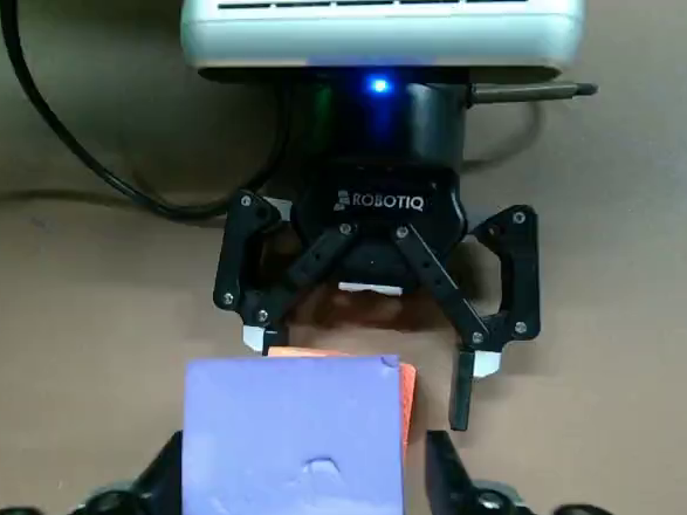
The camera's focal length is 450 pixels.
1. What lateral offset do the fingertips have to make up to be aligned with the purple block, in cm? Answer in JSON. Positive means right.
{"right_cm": -0.5}
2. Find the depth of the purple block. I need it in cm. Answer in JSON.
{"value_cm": 12.9}
